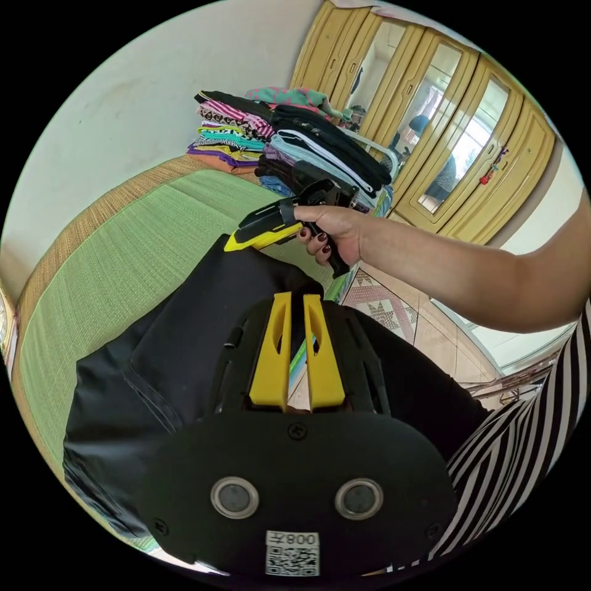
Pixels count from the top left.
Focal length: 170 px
(1) Find the distance between the spot at (356, 398) and the camera. (in cm) Digits only.
Solution: 6.1
(2) distance camera the spot at (326, 337)
(in cm) Digits only.
Solution: 8.8
(3) How far is the spot at (343, 333) from me, looking through this camera in cm? Digits only.
Solution: 9.0
(4) is the camera less than 20 cm away from the spot at (252, 323)
(yes/no)
Solution: yes
(5) Quick one: depth of the spot at (284, 223) in cm? Digits only.
Solution: 20.9
